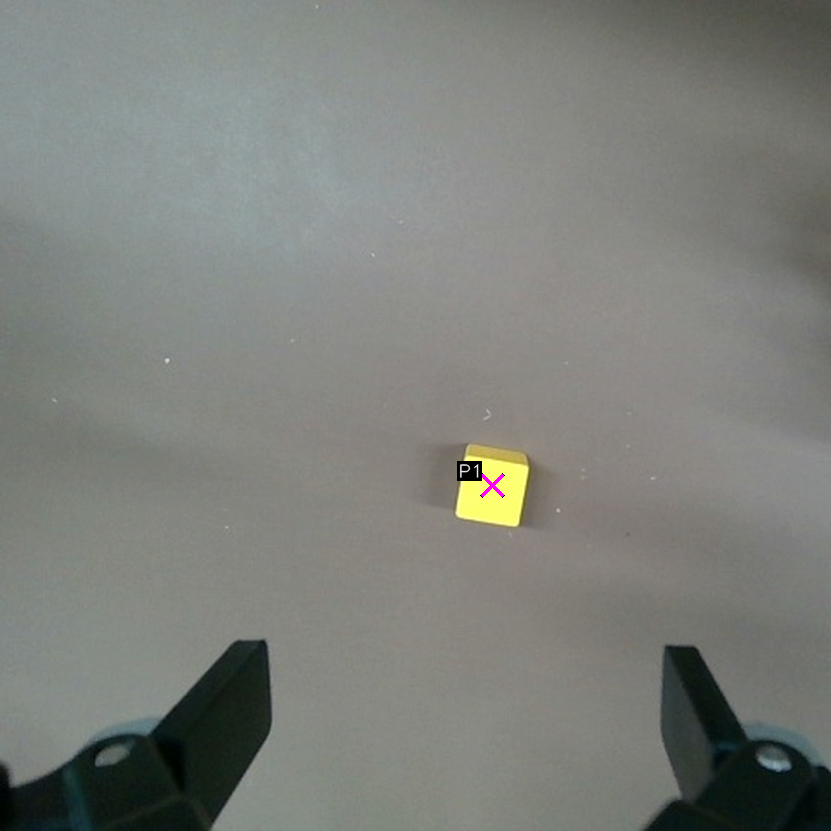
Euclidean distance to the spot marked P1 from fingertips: 14 inches
